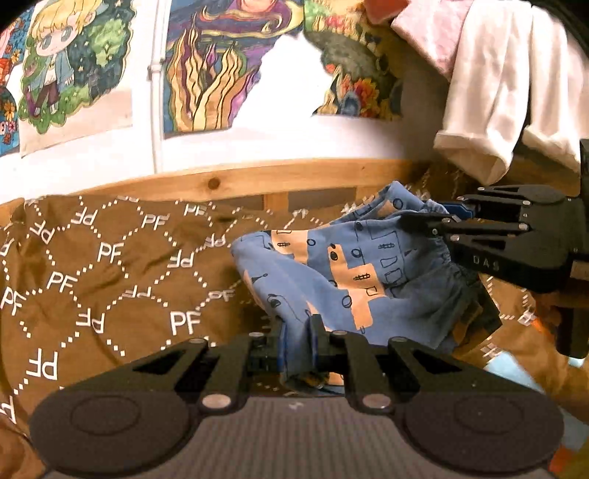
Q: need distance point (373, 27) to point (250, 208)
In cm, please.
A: Approximately 49.6 cm.
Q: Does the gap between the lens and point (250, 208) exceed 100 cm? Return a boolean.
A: false
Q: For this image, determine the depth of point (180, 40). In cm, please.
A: I'd estimate 33.4 cm.
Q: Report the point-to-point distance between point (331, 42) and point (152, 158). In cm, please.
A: Roughly 42.0 cm.
